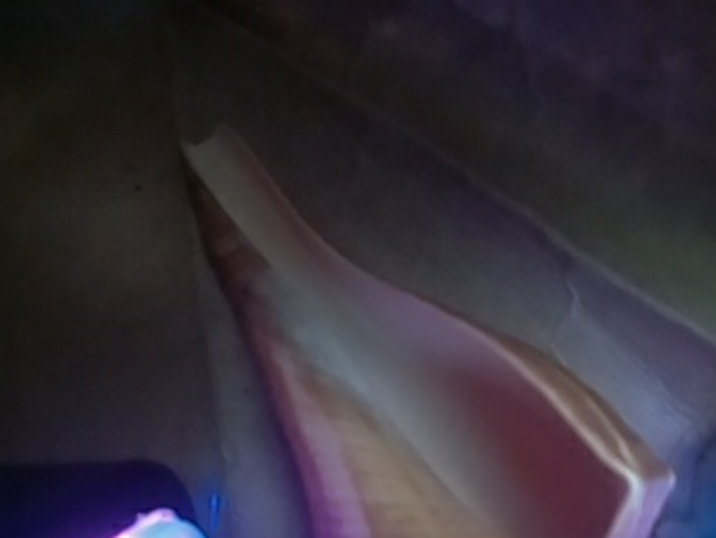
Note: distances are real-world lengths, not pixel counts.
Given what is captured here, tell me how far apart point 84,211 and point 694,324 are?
74 mm

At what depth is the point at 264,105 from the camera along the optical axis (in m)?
0.084

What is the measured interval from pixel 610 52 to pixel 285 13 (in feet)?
0.131

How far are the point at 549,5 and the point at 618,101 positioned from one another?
0.014 m

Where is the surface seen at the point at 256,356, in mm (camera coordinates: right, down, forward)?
(-11, 10, 75)

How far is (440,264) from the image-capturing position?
8.1cm

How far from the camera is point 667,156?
0.079m

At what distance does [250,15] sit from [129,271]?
3.5cm

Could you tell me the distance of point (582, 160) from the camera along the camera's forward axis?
0.268 feet

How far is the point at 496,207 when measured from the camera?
3.20 inches

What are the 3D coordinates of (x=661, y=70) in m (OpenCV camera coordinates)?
(0.035, -0.023, 0.075)

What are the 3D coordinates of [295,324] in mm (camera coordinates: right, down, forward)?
(-7, 6, 76)

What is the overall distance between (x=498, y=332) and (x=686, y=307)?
1.04 inches

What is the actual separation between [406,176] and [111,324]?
0.037m

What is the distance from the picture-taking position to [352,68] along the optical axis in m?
0.085

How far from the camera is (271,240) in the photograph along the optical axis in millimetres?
79

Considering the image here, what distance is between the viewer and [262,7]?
8.5cm

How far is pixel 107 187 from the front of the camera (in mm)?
79
